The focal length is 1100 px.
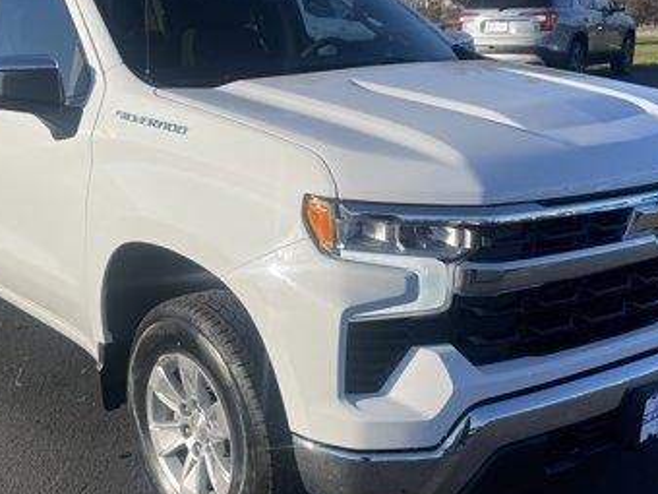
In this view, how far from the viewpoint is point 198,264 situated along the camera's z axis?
3248mm

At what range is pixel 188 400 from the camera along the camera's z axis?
11.4 ft

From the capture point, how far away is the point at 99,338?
12.4 ft

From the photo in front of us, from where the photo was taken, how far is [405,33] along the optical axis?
15.4 ft

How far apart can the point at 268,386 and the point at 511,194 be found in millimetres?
842

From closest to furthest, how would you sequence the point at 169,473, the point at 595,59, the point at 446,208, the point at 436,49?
the point at 446,208 < the point at 169,473 < the point at 436,49 < the point at 595,59

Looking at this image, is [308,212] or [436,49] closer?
[308,212]

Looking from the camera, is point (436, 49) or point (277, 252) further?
point (436, 49)

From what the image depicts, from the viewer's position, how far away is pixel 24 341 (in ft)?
17.9

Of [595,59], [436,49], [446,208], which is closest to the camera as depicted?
[446,208]

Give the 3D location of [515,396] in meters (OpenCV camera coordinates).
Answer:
(0.49, 0.39, 2.92)

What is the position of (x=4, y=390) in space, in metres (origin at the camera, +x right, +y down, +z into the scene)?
(-1.44, 0.63, 4.83)

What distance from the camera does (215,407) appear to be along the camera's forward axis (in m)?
3.32

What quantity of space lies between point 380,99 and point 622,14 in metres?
18.6

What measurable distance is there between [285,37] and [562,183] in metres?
1.73

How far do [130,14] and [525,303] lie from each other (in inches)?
75.8

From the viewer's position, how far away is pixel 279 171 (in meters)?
2.94

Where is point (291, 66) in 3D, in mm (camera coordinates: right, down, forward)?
(-142, -673, 4116)

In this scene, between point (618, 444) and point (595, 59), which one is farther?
point (595, 59)

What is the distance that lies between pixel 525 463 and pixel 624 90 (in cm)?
152

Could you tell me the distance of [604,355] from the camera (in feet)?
10.2

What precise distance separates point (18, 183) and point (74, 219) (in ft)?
1.61

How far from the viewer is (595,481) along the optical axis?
3993 millimetres
